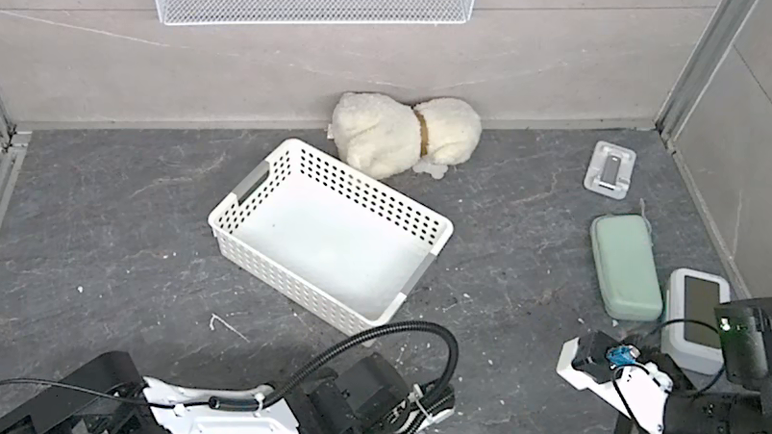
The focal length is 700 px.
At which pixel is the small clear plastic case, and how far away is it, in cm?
(611, 164), 115.9 cm
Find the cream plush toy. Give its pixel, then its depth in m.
(382, 136), 1.088 m
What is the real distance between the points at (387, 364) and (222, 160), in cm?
56.9
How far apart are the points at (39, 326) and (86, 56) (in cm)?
44.7
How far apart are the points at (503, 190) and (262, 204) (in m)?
0.395
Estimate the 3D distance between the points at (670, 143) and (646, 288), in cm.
42.0
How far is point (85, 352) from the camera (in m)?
0.970
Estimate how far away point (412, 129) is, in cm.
110.4
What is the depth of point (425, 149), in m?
1.122
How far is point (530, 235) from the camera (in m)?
1.089
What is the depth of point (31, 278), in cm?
104.4
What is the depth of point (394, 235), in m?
1.068
